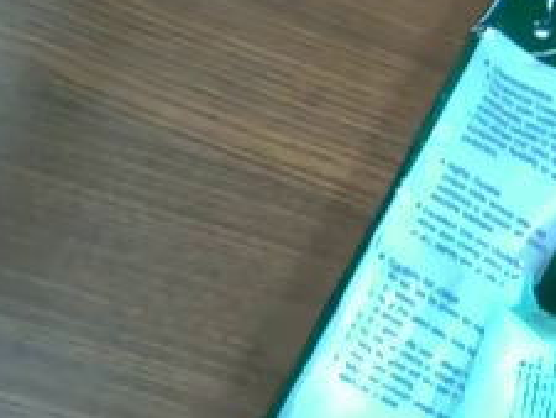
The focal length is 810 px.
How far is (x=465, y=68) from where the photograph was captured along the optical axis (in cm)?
24.7

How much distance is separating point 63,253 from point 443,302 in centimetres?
11.7

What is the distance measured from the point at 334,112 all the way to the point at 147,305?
8.4 centimetres

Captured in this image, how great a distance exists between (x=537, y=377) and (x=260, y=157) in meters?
0.102

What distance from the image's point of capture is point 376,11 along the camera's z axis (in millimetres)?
256

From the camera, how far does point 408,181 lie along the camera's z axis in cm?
24.4

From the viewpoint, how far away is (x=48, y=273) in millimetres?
253

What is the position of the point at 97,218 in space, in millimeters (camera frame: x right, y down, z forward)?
(-57, 3, 253)

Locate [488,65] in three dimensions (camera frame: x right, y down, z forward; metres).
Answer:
(0.065, -0.045, 0.247)

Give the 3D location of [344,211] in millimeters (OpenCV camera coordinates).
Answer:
(21, 0, 256)

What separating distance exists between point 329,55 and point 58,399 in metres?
0.137

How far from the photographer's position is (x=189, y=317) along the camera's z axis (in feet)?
0.836

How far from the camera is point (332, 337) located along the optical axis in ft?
0.792

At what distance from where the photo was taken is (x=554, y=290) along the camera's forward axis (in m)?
0.250

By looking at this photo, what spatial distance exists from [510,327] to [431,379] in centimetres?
2.7

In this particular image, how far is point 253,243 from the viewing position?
0.837ft

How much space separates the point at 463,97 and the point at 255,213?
0.074 meters

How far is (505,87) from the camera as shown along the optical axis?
24.6 centimetres
